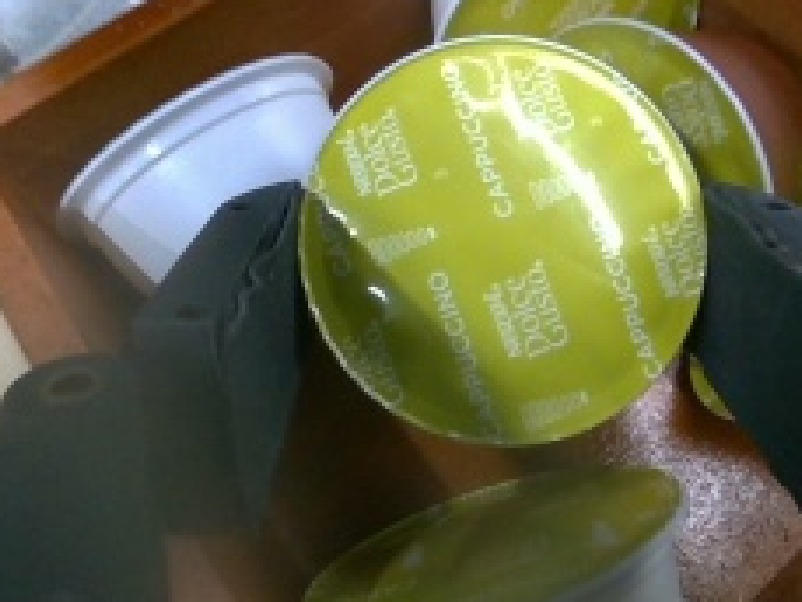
What does the green-foil-topped white coffee capsule located at (502, 225) measure across, in millimetres?
46 millimetres
What's the z-distance of the green-foil-topped white coffee capsule located at (502, 225) from the camera, in millimetres?
86 millimetres
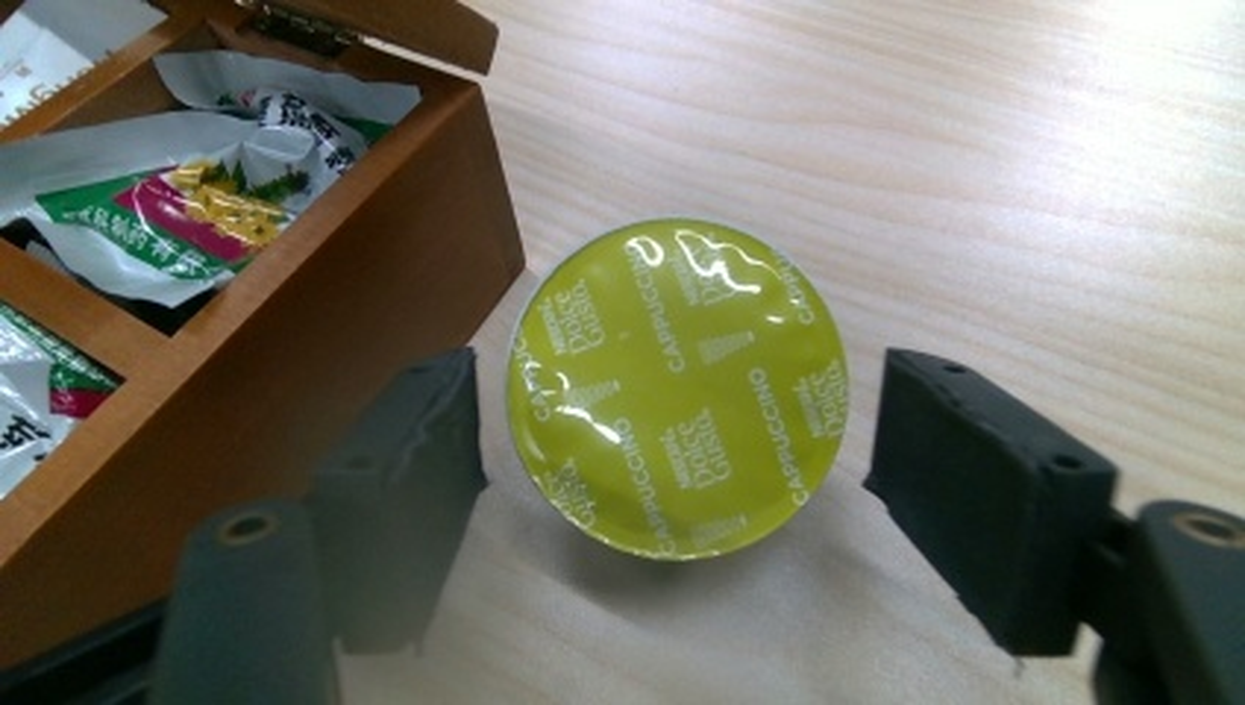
What's the z-distance of the wooden box located at (383, 277) from the camera, in millimetres?
109 millimetres
